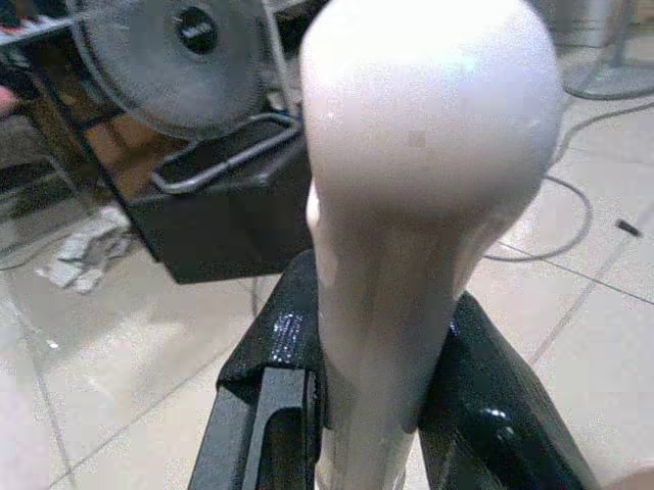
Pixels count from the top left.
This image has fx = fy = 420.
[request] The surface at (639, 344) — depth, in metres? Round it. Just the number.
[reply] 0.77
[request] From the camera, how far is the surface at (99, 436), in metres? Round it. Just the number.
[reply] 0.83
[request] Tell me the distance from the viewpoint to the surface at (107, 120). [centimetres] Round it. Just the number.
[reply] 102
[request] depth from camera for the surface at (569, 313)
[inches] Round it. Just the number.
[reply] 33
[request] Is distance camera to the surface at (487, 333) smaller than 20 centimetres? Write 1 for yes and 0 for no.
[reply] 1
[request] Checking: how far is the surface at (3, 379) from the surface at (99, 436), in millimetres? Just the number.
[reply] 347
